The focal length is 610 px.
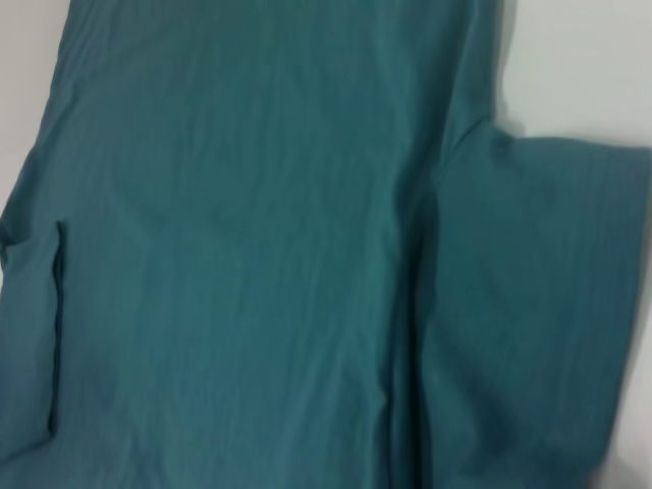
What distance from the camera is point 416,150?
294 mm

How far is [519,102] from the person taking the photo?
0.28m

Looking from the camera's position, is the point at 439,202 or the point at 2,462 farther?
the point at 2,462

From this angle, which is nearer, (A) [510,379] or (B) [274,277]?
(A) [510,379]

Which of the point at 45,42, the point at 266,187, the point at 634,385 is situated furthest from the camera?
the point at 45,42

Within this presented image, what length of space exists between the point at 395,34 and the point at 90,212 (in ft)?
1.02

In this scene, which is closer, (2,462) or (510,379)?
(510,379)

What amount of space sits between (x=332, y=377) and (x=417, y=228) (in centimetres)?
8.0

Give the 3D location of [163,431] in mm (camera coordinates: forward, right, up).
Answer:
(365, -99, -108)

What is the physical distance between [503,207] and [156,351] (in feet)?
0.80

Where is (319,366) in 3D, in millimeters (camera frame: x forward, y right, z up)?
(297, -6, -57)

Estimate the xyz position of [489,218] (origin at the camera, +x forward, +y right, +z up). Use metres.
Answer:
(0.261, 0.066, 0.012)

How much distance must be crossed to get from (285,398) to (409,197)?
0.12 m

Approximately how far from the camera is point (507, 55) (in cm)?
28.6

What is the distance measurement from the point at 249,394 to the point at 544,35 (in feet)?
0.74

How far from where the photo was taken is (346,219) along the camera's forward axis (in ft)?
1.03

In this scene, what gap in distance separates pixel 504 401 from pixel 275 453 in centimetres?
12.0

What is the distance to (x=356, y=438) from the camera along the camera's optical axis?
269 millimetres

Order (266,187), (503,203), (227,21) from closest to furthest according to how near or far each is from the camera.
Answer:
(503,203) < (266,187) < (227,21)

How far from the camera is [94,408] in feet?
1.39

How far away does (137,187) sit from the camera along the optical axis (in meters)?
0.48

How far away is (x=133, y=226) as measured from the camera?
460mm

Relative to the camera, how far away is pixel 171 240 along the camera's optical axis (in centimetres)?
42.1
